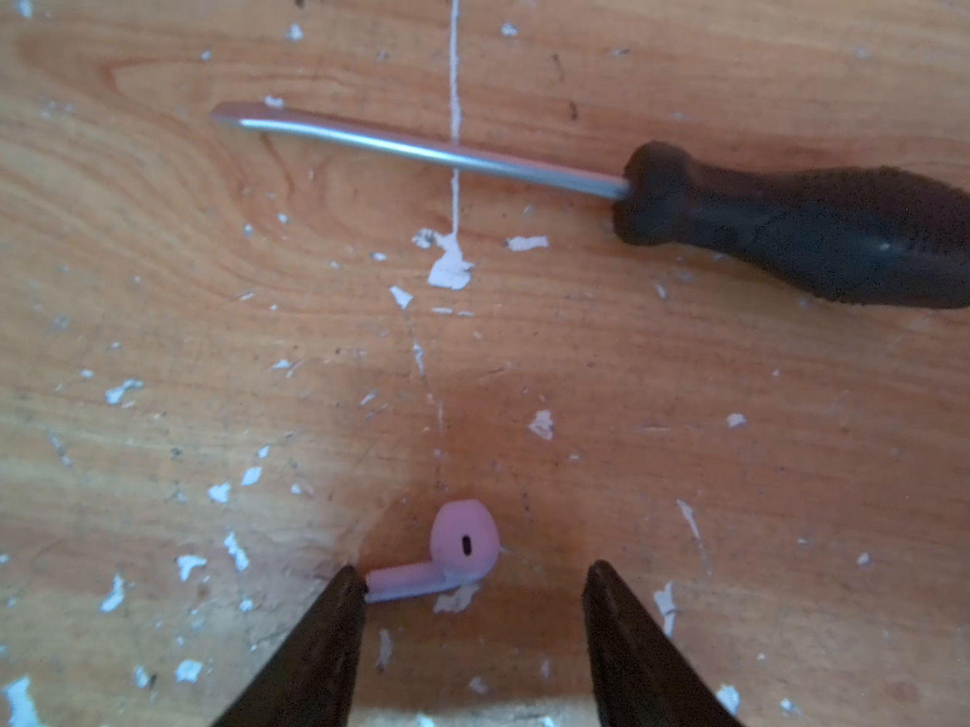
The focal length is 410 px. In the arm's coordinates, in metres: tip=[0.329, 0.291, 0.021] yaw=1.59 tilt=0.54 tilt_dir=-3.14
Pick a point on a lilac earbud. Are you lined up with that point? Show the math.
Lilac earbud: pixel (464, 540)
Going straight down, the gripper lands at: (473, 583)
Offset right in the image: about -0.002 m
Offset up in the image: about 0.008 m
Image right, in the arm's axes = (cos(yaw), sin(yaw)) = (cos(1.59), sin(1.59)) = (-0.019, 1.000)
Image up, in the arm's axes = (-sin(yaw), cos(yaw)) = (-1.000, -0.019)
Move = offset right * image right + offset up * image up = -0.002 * (-0.019, 1.000) + 0.008 * (-1.000, -0.019) = (-0.008, -0.002) m
Goal = tip + move = (0.329, 0.291) + (-0.008, -0.002) = (0.321, 0.289) m
Length of the move = sqrt((-0.008)^2 + (-0.002)^2) = 0.008 m
Lined up (within 0.02 m)? 0.008 < 0.02, so yes
